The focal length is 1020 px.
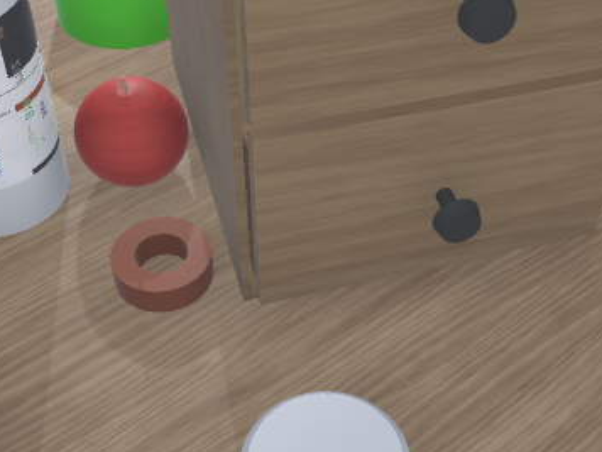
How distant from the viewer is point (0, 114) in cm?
59.7

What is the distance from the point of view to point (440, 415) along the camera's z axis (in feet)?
1.852

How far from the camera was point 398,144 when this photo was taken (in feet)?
1.790

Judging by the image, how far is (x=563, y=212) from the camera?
625mm

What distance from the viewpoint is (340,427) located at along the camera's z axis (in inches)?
20.44

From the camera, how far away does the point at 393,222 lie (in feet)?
1.933

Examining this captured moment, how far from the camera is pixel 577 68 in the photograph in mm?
540

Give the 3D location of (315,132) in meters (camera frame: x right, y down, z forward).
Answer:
(0.007, -0.048, 0.524)

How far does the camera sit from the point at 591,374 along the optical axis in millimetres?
582

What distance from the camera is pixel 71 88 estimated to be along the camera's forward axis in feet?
2.506

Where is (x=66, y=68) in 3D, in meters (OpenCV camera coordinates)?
(-0.177, -0.119, 0.781)

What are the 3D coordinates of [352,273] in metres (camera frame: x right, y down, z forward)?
(0.031, 0.028, 0.612)
